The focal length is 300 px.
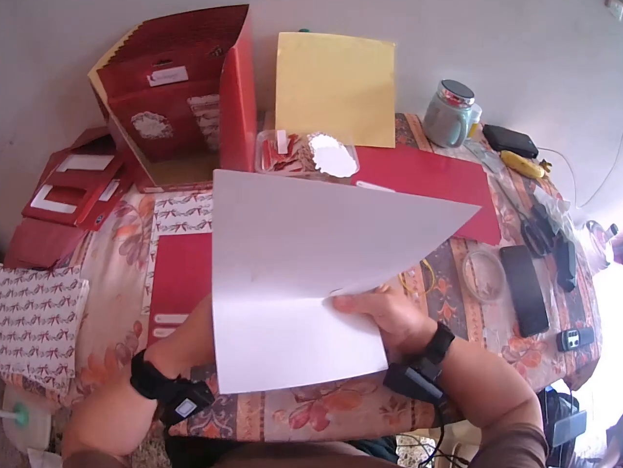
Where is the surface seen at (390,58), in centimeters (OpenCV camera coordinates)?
(15.8, -32.8, 48.2)

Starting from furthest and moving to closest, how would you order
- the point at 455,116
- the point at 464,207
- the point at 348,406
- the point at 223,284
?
the point at 455,116, the point at 348,406, the point at 223,284, the point at 464,207

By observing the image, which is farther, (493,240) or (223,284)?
(493,240)

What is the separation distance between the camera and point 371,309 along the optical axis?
299 millimetres

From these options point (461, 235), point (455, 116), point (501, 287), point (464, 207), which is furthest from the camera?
point (455, 116)

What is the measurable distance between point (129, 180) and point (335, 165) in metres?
0.360

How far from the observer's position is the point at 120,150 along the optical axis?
0.482m

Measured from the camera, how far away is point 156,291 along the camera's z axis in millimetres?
369

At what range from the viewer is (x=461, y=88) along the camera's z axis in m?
0.478

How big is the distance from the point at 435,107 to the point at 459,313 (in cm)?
38.5

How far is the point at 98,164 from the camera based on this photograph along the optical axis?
1.495 feet

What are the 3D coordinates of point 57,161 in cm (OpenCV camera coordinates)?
(-54.9, -16.4, 46.5)

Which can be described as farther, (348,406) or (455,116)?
(455,116)

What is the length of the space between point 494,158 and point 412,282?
0.383m

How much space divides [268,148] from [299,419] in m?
0.411

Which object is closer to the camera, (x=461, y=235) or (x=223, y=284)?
(x=223, y=284)

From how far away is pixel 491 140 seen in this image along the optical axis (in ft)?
1.958

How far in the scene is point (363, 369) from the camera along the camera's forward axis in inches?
10.89

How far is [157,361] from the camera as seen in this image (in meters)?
0.262

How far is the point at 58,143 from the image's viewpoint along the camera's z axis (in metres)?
0.510

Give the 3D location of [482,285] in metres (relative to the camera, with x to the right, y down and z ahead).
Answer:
(0.267, 0.076, 0.403)

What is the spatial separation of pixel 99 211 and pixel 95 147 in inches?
7.28

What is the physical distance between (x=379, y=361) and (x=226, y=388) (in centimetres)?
15.7
